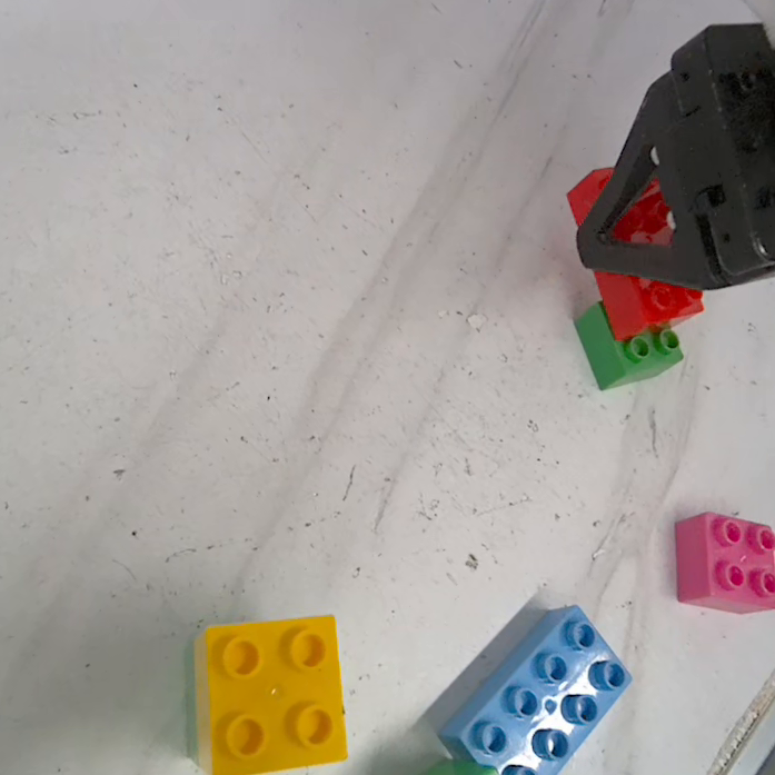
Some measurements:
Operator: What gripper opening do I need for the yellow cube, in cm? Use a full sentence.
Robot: The true width of the yellow cube is 3.4 cm.
